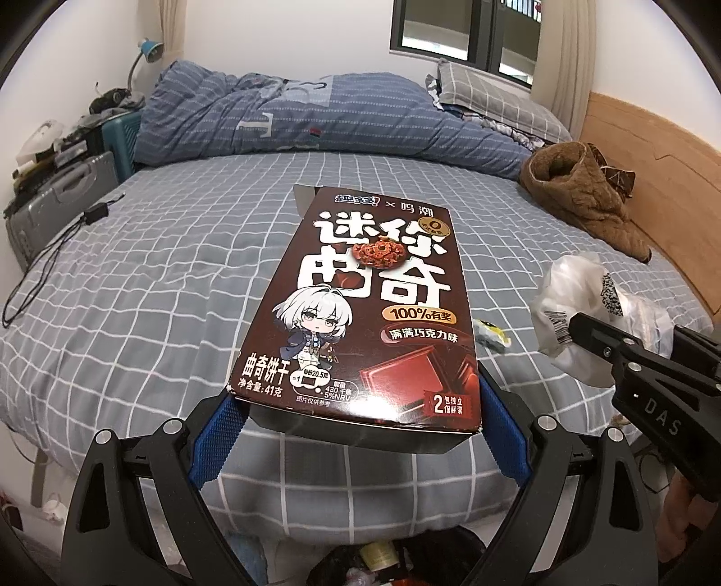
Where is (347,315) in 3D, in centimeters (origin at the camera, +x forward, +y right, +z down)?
(10.8, -0.4, 0.7)

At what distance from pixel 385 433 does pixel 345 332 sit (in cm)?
3.9

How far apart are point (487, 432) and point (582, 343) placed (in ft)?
0.294

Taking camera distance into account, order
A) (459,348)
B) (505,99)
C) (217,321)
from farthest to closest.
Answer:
(505,99) > (217,321) > (459,348)

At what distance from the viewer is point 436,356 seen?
3.88 inches

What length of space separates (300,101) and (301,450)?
3.075 ft

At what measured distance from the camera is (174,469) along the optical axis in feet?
0.161

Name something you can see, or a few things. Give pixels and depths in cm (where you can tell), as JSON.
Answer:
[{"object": "dark bin", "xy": [406, 559]}, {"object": "bed", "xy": [180, 271], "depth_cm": 31.1}]

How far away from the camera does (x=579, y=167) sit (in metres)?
0.536

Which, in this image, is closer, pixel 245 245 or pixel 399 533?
pixel 399 533

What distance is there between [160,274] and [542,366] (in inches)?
18.58

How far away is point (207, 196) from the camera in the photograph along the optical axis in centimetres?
51.8

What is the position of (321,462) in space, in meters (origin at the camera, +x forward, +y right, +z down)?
(0.171, -0.026, 0.119)

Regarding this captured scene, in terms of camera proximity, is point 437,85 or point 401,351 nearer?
point 401,351

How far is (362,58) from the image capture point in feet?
2.917

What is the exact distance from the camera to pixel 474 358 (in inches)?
3.91

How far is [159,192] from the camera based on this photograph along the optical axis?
1.790 feet

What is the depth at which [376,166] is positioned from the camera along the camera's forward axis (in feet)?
2.491
